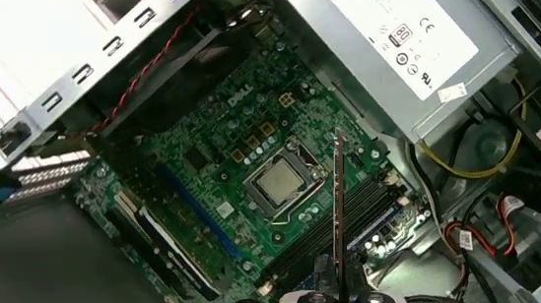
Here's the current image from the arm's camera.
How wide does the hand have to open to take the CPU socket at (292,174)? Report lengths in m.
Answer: Looks like 0.066 m.
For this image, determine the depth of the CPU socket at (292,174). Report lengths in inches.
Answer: The camera is 13.9 in from the CPU socket at (292,174).
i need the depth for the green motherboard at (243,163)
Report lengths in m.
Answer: It's about 0.359 m away.
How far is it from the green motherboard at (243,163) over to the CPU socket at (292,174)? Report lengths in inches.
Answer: Approximately 1.8 in.
